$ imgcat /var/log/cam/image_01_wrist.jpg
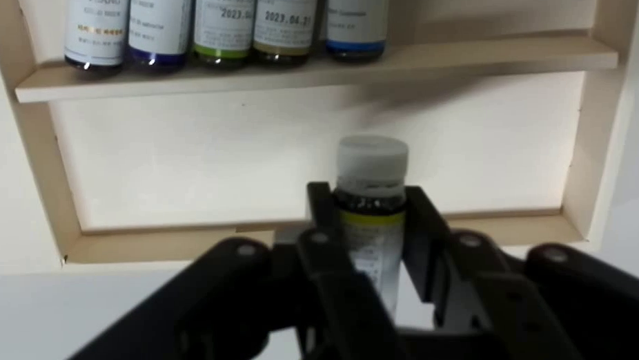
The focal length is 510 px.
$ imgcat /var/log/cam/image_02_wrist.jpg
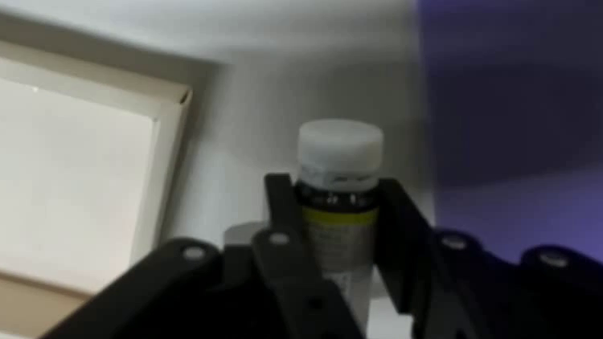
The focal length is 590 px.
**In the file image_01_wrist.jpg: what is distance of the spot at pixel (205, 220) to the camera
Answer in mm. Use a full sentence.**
Looking through the camera, the spot at pixel (205, 220) is about 255 mm away.

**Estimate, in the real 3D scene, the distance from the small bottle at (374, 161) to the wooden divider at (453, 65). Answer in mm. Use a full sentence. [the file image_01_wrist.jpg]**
The distance from the small bottle at (374, 161) to the wooden divider at (453, 65) is 72 mm.

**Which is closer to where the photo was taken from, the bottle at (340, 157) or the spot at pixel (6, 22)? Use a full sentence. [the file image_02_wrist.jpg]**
Comparing the bottle at (340, 157) and the spot at pixel (6, 22), the smaller distance from the camera belongs to the bottle at (340, 157).

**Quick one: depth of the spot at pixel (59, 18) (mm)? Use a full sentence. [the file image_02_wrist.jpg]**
The distance from the camera to the spot at pixel (59, 18) is 177 mm.

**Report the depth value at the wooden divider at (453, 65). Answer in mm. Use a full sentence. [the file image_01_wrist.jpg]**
The z-distance from the camera to the wooden divider at (453, 65) is 204 mm.

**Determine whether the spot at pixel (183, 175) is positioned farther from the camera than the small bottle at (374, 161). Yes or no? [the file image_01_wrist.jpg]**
Yes

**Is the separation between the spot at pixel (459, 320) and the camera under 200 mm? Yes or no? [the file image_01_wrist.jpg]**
Yes

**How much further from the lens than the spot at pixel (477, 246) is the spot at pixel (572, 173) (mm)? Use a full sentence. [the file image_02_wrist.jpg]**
Behind the spot at pixel (477, 246), at a greater camera distance, sits the spot at pixel (572, 173), by 67 mm.

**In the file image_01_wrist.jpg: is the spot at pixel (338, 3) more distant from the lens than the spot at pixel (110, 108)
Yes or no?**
No

